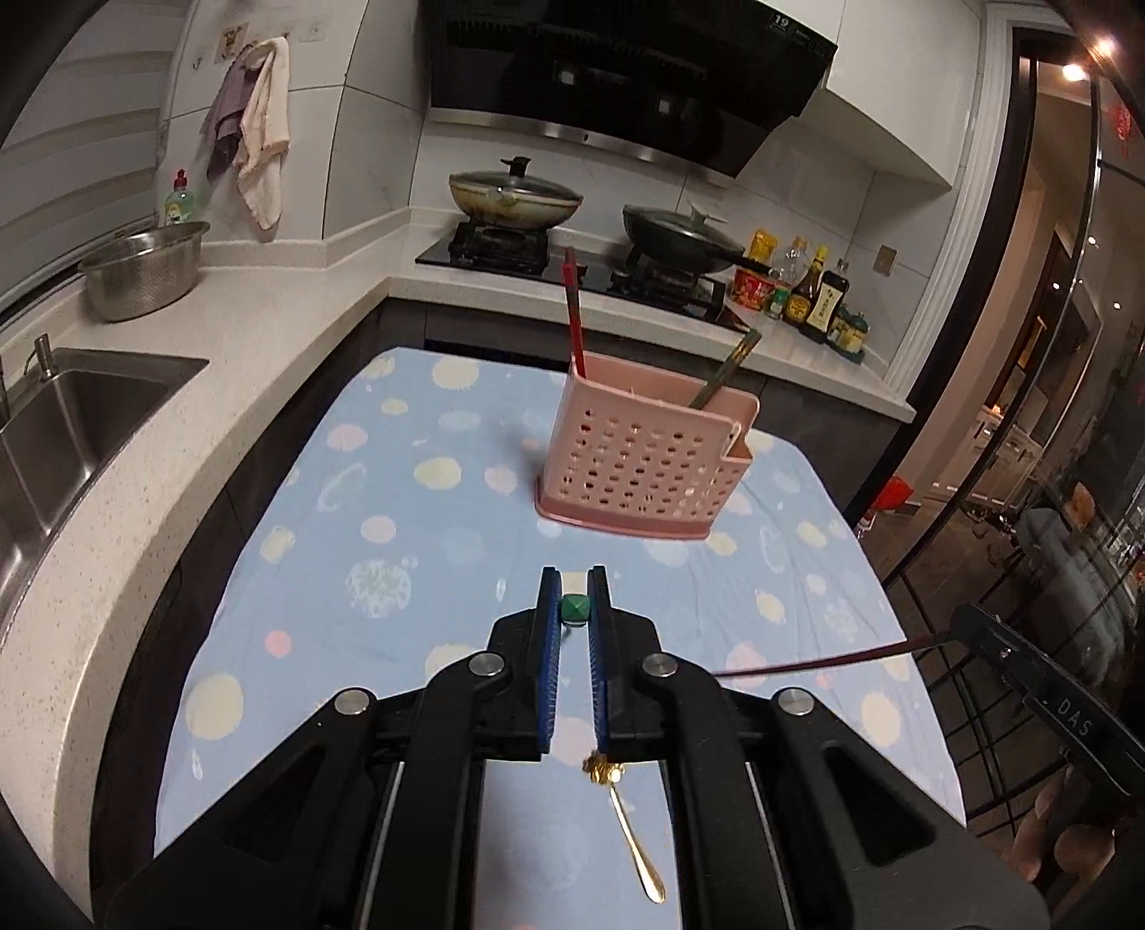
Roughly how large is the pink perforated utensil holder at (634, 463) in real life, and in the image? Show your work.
True span: about 16.0 cm
Opposite edges: (628, 534), (669, 372)
Span in the image = sqrt((669 - 628)^2 + (534 - 372)^2) = 167 px
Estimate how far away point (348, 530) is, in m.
0.33
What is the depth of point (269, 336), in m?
0.44
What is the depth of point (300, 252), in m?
0.63
